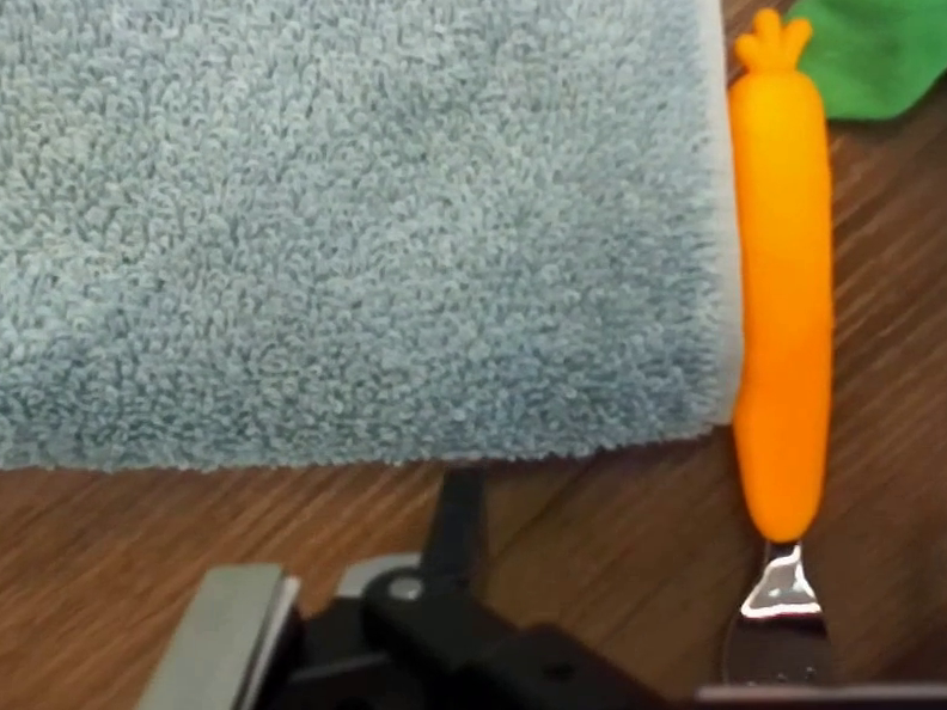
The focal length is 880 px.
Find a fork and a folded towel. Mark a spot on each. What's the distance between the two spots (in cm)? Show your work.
Fork: at (784, 304), depth ≈ 16.9 cm
Folded towel: at (267, 209), depth ≈ 15.7 cm
Offset in the image plane ≈ 9.7 cm
Depth offset = 16.9 - 15.7 = 1.2 cm
Total distance = √(offset in the image plane² + depth offset²) = √(9.7² + 1.2²) = 9.8 cm
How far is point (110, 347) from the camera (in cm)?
15.6
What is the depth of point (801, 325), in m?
0.17
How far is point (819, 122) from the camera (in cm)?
16.9
